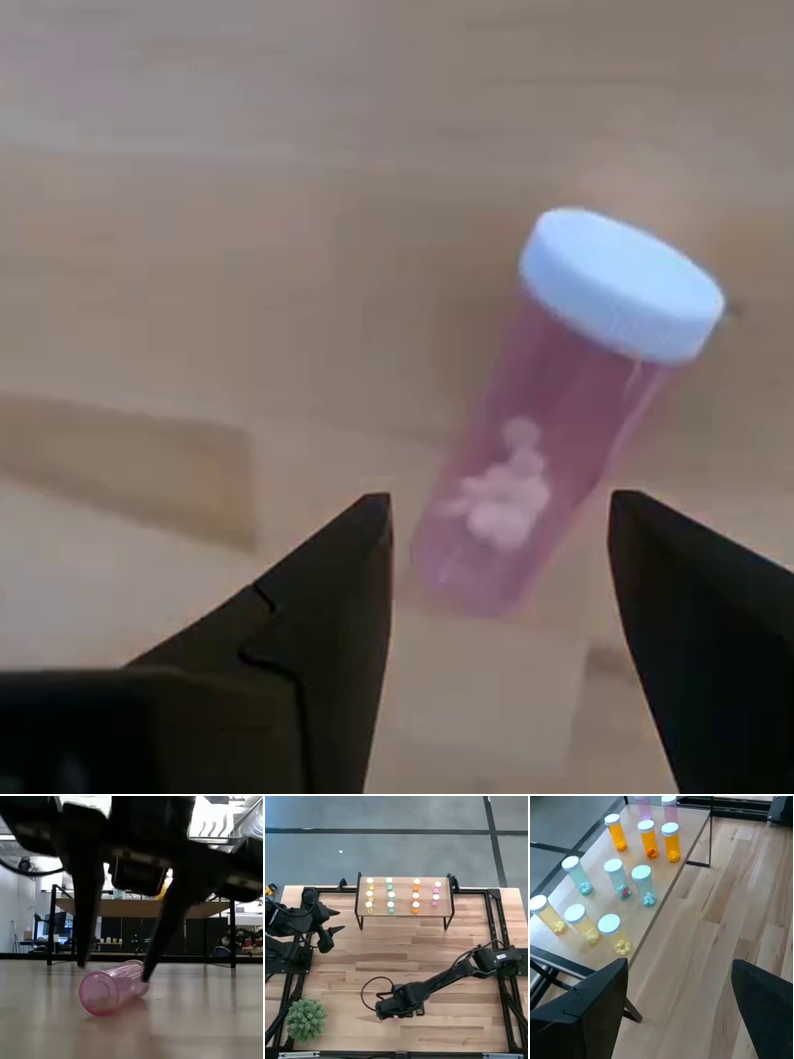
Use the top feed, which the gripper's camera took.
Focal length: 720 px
What is the forward (approach-axis) distance from the jaw tips to the pink bottle @ (552,420)? In cm, please. No need to be exact.

1 cm.

